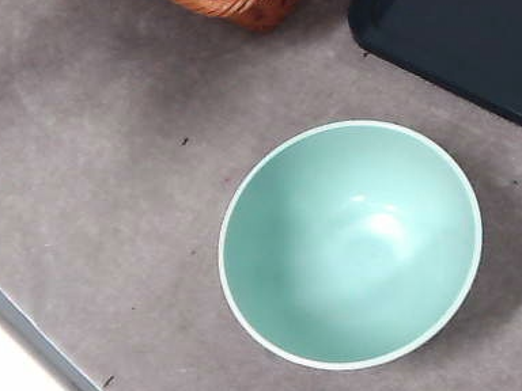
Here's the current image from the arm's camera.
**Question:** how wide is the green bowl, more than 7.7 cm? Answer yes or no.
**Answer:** Yes.

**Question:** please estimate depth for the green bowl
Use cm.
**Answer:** From the lens, the green bowl is about 33.6 cm away.

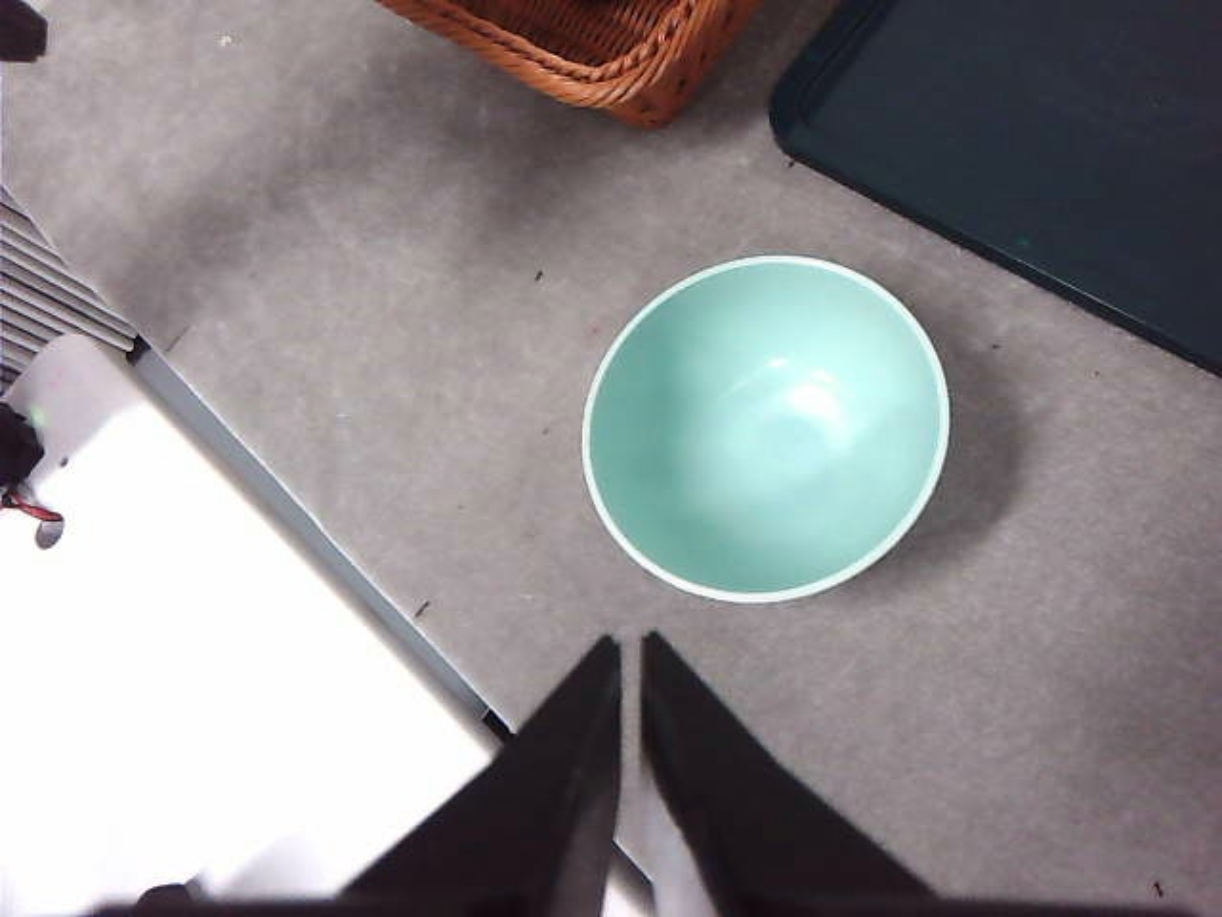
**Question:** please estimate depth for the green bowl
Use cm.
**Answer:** From the lens, the green bowl is about 33.8 cm away.

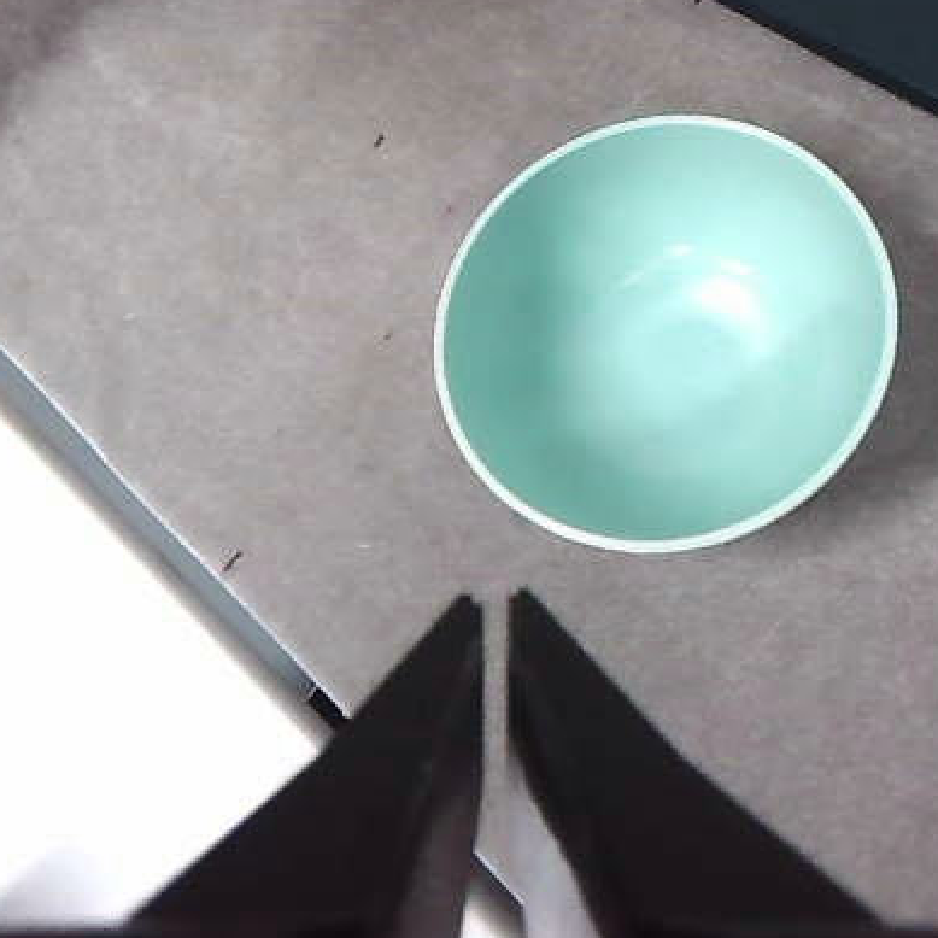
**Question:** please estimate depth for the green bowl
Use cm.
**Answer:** From the lens, the green bowl is about 33.8 cm away.

